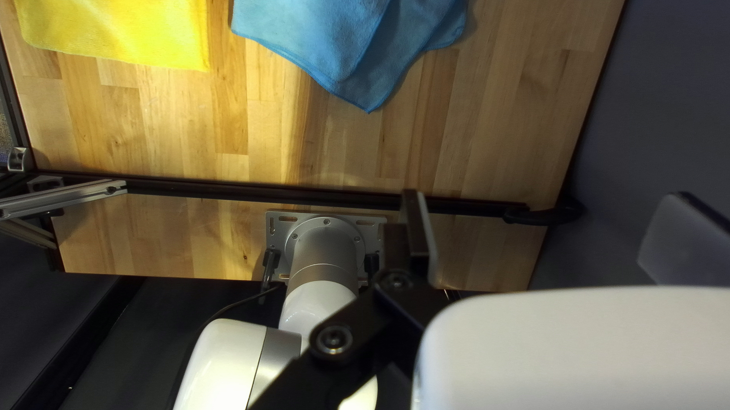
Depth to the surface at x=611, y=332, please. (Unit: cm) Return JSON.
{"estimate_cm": 7}
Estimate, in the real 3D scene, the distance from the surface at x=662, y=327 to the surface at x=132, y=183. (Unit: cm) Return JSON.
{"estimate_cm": 62}
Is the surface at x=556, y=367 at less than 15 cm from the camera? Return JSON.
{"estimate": true}
